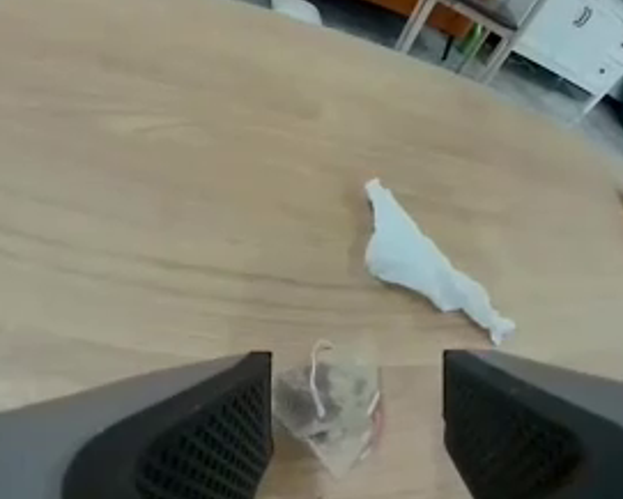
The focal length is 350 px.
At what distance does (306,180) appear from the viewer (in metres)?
0.210

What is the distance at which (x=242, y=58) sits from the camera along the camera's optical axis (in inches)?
9.94

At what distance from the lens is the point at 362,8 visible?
146.6cm

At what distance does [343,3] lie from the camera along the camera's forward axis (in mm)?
1432

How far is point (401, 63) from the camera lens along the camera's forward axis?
0.332 m

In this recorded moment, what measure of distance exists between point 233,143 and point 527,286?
8.70 inches

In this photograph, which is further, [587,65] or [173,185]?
[587,65]

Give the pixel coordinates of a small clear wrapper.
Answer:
(325, 405)

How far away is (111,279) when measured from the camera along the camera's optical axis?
0.150 metres

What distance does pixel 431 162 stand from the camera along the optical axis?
256mm

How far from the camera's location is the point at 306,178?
0.210 m

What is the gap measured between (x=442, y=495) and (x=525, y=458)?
0.102 m

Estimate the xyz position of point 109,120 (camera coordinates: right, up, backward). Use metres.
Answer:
(-0.124, 0.072, -0.188)

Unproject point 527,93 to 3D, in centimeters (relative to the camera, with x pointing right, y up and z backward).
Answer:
(122.8, 86.2, -160.1)

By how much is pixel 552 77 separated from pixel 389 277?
274.2cm

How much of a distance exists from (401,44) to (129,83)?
1.180 meters

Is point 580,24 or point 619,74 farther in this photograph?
point 619,74

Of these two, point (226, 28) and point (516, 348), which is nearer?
point (516, 348)
